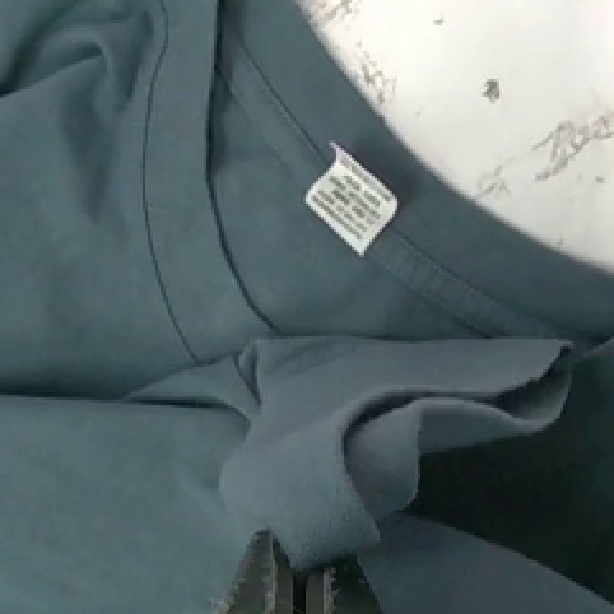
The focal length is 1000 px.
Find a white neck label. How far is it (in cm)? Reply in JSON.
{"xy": [355, 197], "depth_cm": 30.8}
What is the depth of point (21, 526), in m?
0.334
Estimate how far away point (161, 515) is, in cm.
32.1
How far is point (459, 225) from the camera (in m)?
0.302
